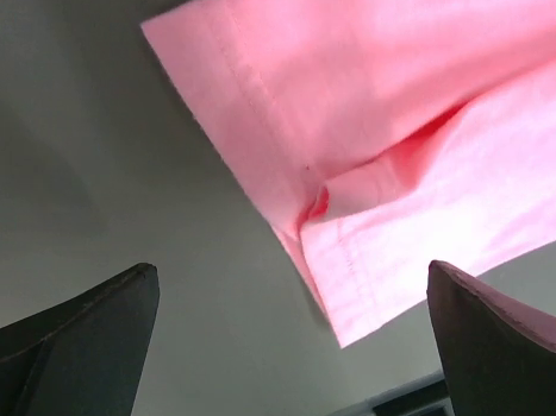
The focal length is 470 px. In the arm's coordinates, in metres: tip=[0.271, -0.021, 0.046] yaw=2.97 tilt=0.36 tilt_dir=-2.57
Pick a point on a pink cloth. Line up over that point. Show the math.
Pink cloth: pixel (417, 94)
Spot straight below the gripper: (269, 219)
Gap right in the picture ≈ 0.055 m
Gap up in the picture ≈ 0.042 m
Picture right, in the arm's axes = (cos(yaw), sin(yaw)) = (cos(2.97), sin(2.97)) = (-0.985, 0.171)
Picture up, in the arm's axes = (-sin(yaw), cos(yaw)) = (-0.171, -0.985)
Move = gap right × picture right + gap up × picture up = 0.055 × (-0.985, 0.171) + 0.042 × (-0.171, -0.985) = (-0.061, -0.032) m
Target = tip + move = (0.271, -0.021) + (-0.061, -0.032) = (0.210, -0.053) m
Length of the move = √((-0.061)² + (-0.032)²) = 0.069 m
Lined up before the move (within 0.02 m)? 0.069 ≥ 0.02, so no
